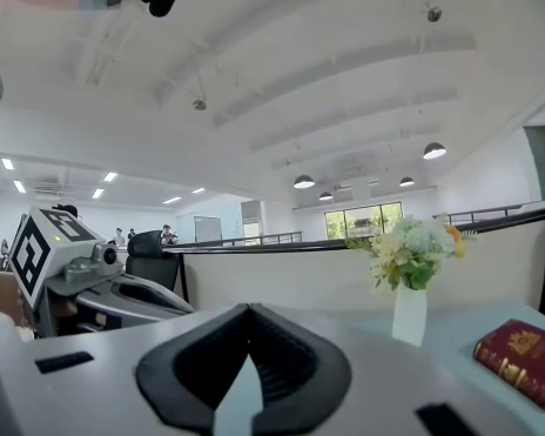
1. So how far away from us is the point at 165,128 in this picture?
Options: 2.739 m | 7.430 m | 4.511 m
2.739 m
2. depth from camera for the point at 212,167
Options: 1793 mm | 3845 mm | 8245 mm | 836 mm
3845 mm
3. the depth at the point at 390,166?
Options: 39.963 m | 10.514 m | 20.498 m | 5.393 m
5.393 m
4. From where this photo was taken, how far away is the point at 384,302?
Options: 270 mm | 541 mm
541 mm
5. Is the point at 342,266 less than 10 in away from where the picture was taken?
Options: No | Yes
No
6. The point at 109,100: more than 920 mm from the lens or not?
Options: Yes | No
Yes
